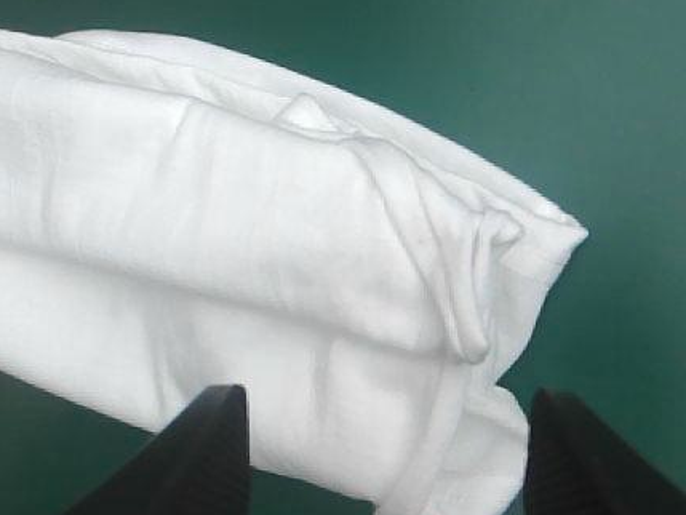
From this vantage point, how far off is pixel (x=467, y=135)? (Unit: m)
Approximately 0.252 metres.
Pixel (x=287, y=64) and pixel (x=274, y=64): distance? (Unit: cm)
Approximately 0.4 centimetres.
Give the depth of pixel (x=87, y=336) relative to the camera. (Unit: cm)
Approximately 27.3 centimetres.
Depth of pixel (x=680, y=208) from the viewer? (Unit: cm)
Approximately 23.2 centimetres.
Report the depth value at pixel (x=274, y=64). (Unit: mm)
Approximately 272 millimetres.
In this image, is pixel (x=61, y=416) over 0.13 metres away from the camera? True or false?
True.
